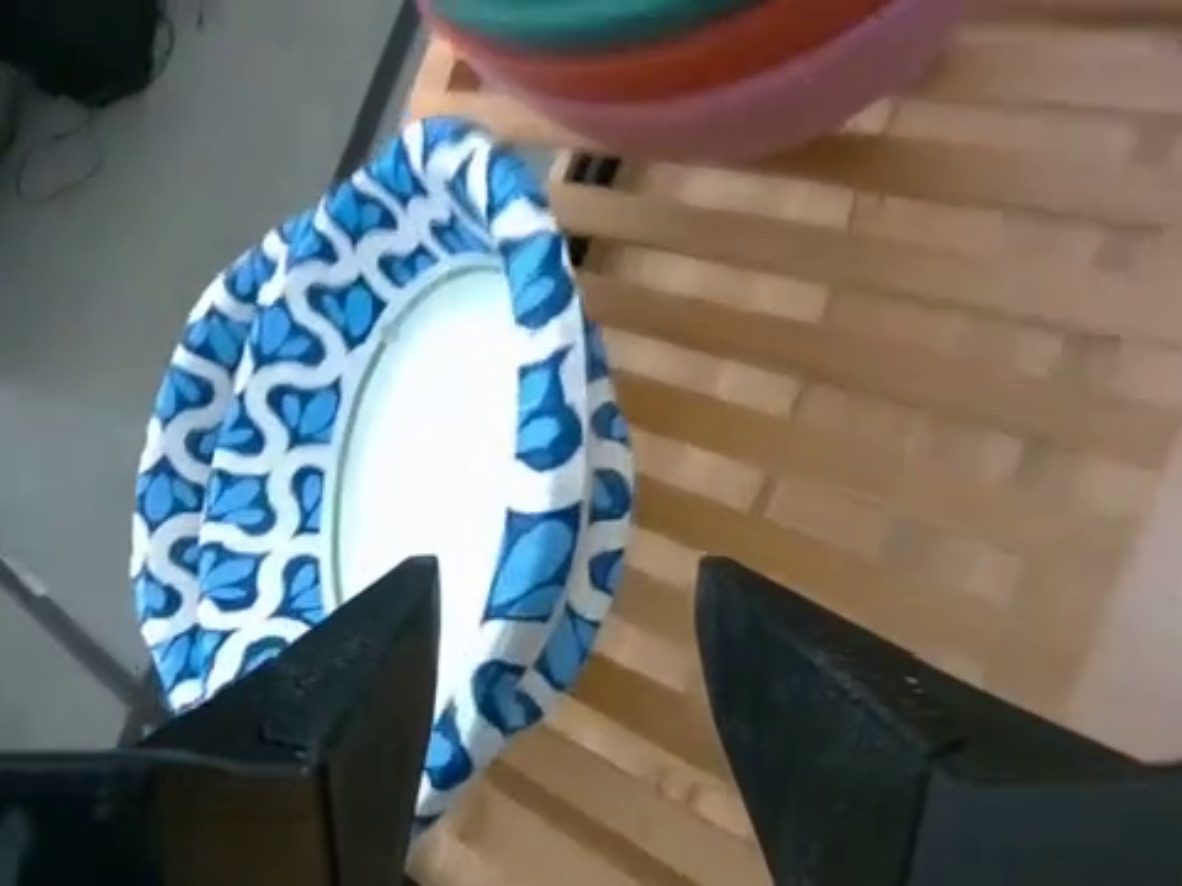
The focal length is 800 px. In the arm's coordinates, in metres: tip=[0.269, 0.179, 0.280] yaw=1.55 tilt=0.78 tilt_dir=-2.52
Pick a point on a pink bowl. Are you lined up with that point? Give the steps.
Pink bowl: at (762, 114)
Spot straight below the gripper: (769, 620)
Error right in the image ≈ 0.021 m
Error up in the image ≈ 0.106 m
Image right, in the arm's axes = (cos(yaw), sin(yaw)) = (cos(1.55), sin(1.55)) = (0.021, 1.000)
Image up, in the arm's axes = (-sin(yaw), cos(yaw)) = (-1.000, 0.021)
Move = error right × image right + error up × image up = 0.021 × (0.021, 1.000) + 0.106 × (-1.000, 0.021) = (-0.106, 0.023) m
New position = tip + move = (0.269, 0.179) + (-0.106, 0.023) = (0.163, 0.202) m
Distance to move = √((-0.106)² + 0.023²) = 0.108 m
Lined up (within 0.02 m)? 0.108 ≥ 0.02, so no
